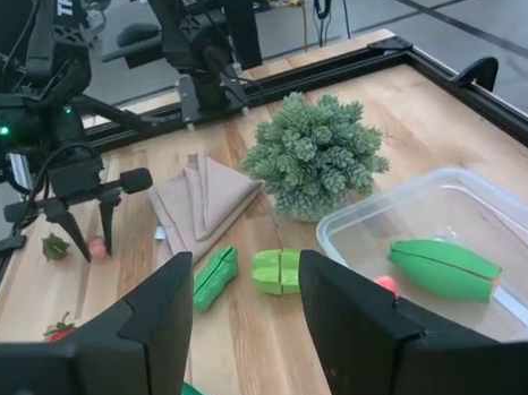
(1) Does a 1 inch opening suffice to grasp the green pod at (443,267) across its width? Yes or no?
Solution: no
